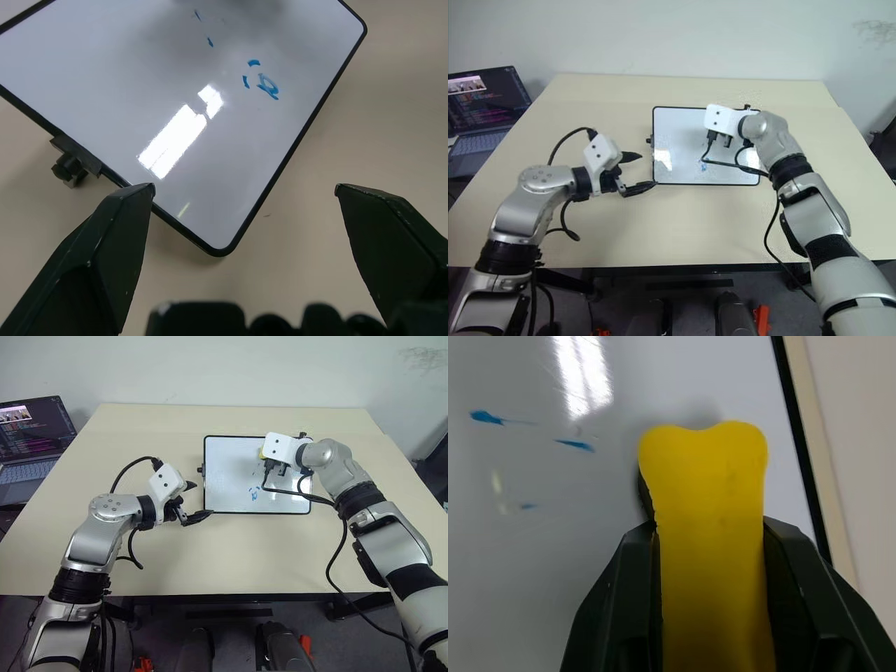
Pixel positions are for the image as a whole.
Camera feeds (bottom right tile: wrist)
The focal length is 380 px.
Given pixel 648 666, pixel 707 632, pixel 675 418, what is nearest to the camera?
pixel 648 666

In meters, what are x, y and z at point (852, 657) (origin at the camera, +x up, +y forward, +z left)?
(-0.025, 0.061, -0.029)

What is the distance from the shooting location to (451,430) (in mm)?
95

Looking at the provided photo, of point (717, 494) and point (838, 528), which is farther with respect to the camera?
point (838, 528)

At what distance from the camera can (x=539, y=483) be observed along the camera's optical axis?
0.330 feet

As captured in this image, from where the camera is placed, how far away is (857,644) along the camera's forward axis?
6.1cm

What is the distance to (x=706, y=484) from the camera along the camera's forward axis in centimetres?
8.9

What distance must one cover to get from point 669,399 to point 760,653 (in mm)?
71

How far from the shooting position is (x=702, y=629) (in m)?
0.083

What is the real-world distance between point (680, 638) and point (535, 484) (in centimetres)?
5.5

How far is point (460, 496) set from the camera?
0.316 ft

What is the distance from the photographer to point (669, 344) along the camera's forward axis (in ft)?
0.353

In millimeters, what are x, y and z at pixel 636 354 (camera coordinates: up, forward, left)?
(42, 106, 10)

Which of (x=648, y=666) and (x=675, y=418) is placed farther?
(x=675, y=418)

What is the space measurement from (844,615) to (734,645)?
0.026 m

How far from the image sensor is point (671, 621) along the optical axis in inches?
3.27

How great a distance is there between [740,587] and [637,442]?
0.164 feet
